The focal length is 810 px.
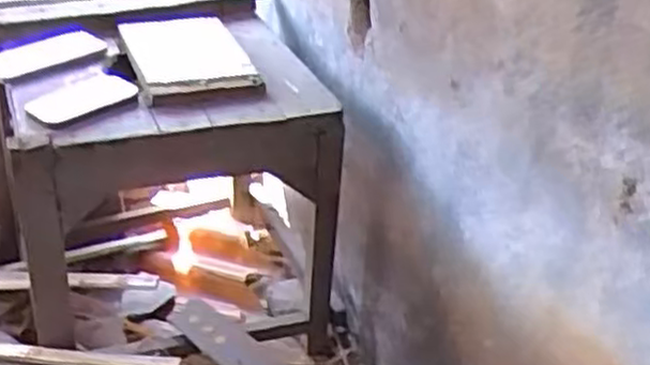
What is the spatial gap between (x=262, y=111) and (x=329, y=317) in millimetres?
417

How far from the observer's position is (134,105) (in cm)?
111.1

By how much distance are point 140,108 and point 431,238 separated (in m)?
0.43

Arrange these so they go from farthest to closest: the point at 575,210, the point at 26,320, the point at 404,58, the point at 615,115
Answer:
1. the point at 26,320
2. the point at 404,58
3. the point at 575,210
4. the point at 615,115

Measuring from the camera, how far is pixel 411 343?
1176mm

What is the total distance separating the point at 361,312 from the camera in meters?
1.32

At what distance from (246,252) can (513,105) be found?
0.82 meters

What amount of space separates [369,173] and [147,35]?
46.7cm

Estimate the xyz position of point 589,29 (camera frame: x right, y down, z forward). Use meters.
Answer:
(0.233, -0.135, 0.714)

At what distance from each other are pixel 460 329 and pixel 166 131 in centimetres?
45.9

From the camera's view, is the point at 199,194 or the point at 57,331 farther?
the point at 199,194

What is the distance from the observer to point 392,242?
1169 mm

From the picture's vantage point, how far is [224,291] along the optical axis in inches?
57.58

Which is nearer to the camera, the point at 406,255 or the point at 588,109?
the point at 588,109

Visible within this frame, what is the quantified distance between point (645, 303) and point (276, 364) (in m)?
0.68

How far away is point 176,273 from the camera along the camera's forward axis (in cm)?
148.1

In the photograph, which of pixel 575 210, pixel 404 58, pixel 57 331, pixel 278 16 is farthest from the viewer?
pixel 278 16

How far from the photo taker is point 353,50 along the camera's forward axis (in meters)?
1.20

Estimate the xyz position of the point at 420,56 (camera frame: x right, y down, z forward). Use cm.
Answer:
(11.9, -15.8, 101.2)

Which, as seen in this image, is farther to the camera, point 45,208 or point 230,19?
point 230,19

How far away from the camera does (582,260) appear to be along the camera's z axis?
77.5 cm

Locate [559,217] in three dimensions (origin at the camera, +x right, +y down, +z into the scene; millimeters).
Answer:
(230, 35, 798)

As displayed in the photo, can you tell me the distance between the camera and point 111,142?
1030 mm
